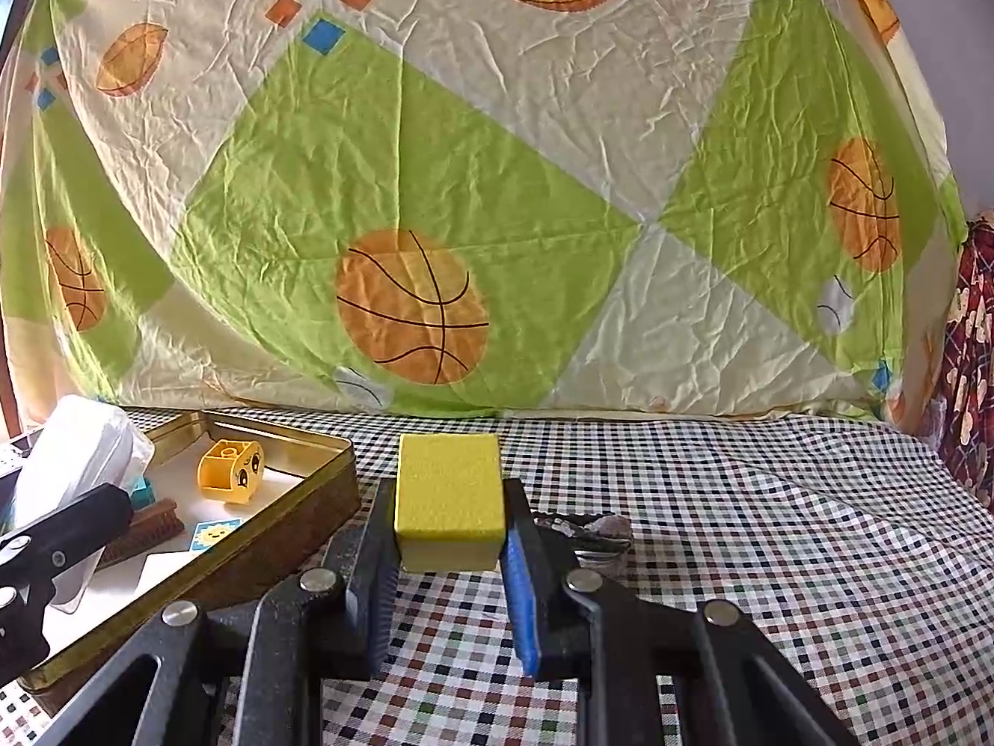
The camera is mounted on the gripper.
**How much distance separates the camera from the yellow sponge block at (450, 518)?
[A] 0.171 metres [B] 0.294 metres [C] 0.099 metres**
[C] 0.099 metres

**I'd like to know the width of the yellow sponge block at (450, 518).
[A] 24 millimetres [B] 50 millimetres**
[A] 24 millimetres

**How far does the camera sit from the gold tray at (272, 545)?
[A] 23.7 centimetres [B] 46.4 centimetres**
[A] 23.7 centimetres

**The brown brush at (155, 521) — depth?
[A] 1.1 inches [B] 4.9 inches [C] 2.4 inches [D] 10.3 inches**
[D] 10.3 inches

